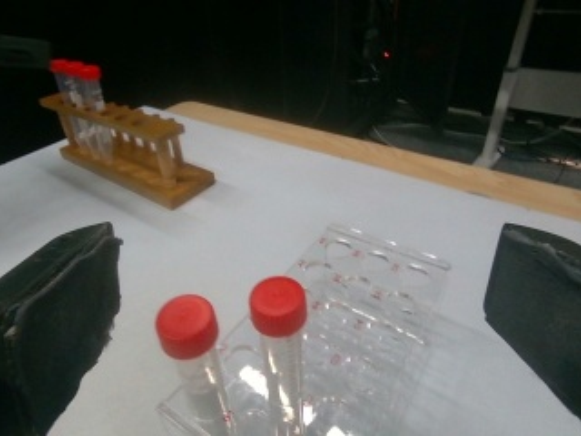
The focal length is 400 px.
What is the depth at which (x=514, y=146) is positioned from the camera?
1.802 m

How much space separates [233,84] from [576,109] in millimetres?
1285

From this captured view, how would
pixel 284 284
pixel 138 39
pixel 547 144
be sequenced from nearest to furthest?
pixel 284 284 → pixel 138 39 → pixel 547 144

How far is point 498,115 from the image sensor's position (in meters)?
1.561

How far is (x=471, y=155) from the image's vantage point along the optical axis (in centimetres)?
177.1

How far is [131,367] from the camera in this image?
0.854 feet

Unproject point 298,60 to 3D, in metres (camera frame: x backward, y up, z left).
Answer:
(-1.550, 0.616, -0.030)

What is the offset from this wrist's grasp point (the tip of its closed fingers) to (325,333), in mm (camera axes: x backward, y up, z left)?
(-86, -51, -17)

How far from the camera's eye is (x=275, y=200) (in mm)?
423

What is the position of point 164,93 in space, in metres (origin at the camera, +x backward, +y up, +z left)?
(-1.483, 0.479, 0.486)

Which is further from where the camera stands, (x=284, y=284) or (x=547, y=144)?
(x=547, y=144)

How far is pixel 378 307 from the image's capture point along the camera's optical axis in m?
0.211

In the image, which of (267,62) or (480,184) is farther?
(267,62)

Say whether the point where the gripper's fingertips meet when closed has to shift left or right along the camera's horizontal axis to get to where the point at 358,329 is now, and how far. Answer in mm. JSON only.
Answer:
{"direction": "right", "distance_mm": 33}

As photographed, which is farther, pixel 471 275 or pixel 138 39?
pixel 138 39

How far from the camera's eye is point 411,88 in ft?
6.421

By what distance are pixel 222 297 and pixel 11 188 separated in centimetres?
34.9

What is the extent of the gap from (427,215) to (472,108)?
6.392 feet

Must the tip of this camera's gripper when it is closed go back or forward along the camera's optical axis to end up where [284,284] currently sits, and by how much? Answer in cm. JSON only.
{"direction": "forward", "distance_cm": 3.4}

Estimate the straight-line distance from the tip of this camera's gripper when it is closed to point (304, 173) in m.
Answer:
0.359

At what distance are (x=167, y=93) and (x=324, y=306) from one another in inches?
58.03

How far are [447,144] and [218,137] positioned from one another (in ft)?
5.102

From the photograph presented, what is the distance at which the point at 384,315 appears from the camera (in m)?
0.207

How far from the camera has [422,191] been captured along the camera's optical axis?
0.425 m

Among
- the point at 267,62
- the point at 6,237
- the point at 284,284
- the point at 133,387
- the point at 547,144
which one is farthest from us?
the point at 547,144

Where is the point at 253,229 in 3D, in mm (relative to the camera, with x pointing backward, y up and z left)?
(-383, -11, 37)

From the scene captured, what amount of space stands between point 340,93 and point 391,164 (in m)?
1.172
